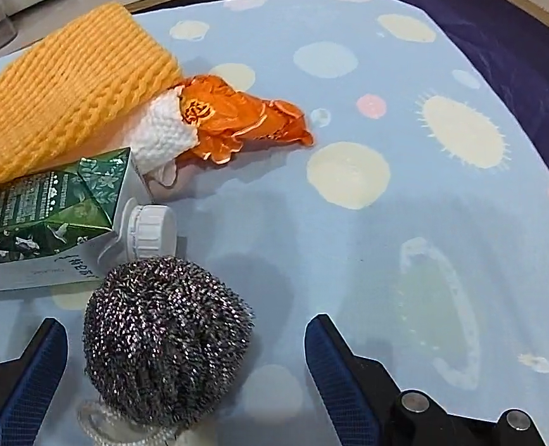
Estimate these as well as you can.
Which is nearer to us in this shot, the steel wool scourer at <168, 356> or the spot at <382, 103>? steel wool scourer at <168, 356>
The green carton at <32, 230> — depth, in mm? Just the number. 137
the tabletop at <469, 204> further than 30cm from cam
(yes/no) No
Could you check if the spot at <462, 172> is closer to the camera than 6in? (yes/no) No
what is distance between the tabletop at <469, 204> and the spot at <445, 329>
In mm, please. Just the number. 73
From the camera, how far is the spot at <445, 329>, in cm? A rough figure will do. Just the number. 16
